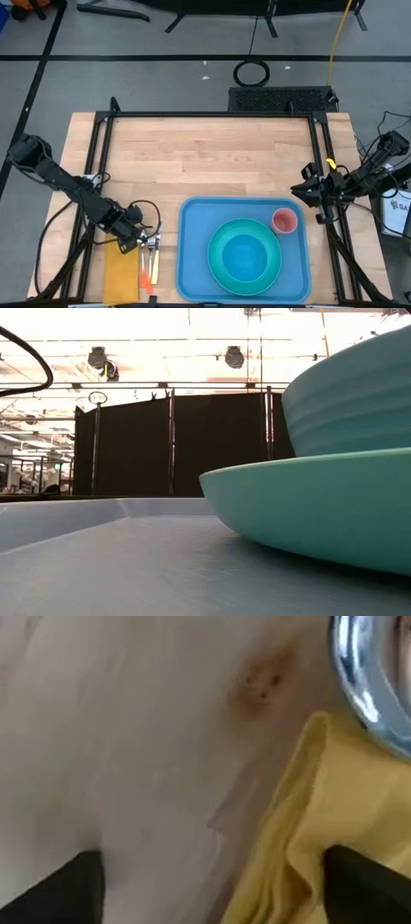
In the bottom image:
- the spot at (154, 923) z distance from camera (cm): 10.8
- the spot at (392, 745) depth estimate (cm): 8.9
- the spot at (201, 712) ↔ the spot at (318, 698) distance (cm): 2.1
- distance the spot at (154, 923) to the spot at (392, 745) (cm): 5.7
